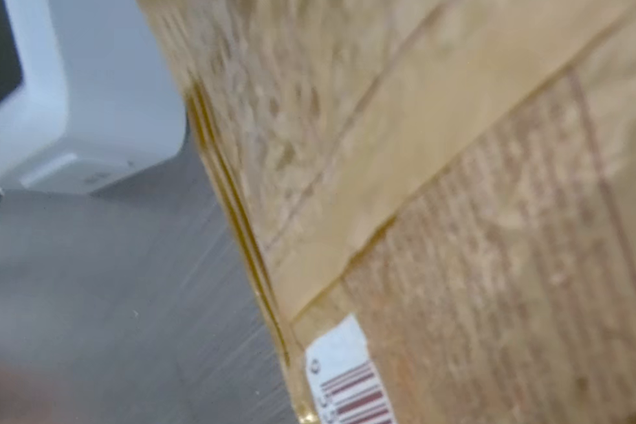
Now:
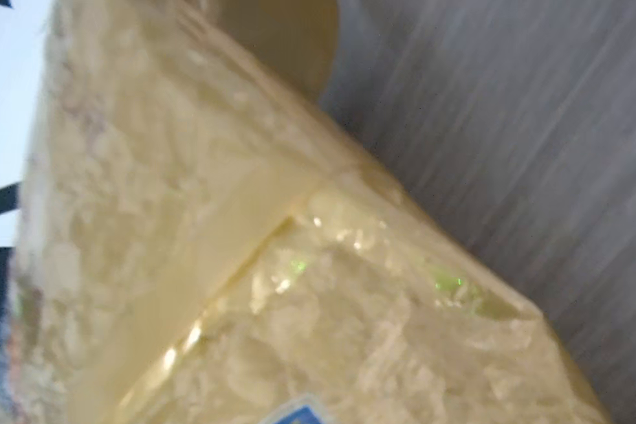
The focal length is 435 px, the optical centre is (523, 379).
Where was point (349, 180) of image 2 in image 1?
moved
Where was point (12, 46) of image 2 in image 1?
out of view
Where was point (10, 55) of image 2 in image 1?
out of view
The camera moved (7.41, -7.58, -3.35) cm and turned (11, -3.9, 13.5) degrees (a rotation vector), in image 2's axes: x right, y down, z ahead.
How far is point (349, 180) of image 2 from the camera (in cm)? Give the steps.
Match in image 1: it moved, so can't triangulate
Depth by eye ≈ 6.7 cm
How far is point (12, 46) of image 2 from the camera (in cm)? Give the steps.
Match in image 1: out of view, so can't triangulate
Depth by eye ≈ 20.5 cm
